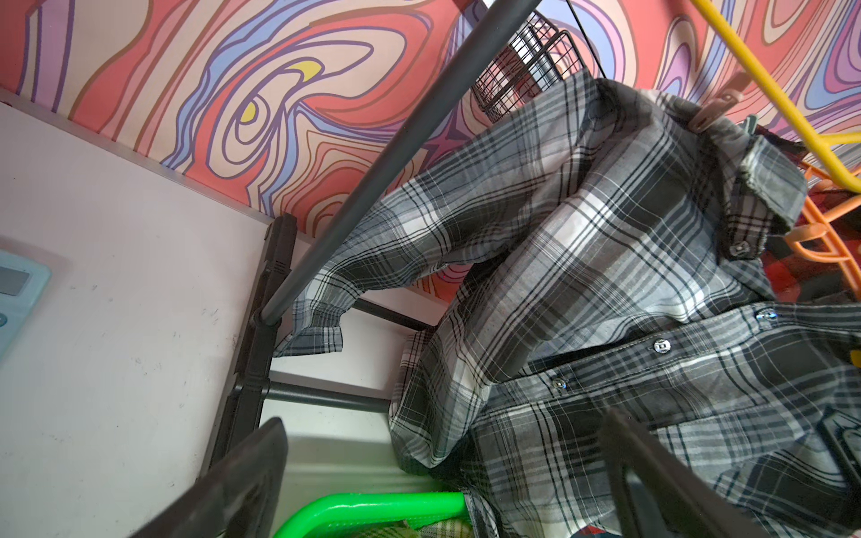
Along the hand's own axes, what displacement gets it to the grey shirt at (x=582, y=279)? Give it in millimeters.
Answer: right: 137 mm, down: 47 mm, forward: 176 mm
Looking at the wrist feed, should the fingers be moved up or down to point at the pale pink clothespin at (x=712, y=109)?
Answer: up
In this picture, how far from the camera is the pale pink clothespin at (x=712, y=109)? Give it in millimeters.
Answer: 257 mm
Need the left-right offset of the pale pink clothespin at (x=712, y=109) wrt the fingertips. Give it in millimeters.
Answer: right: 241 mm
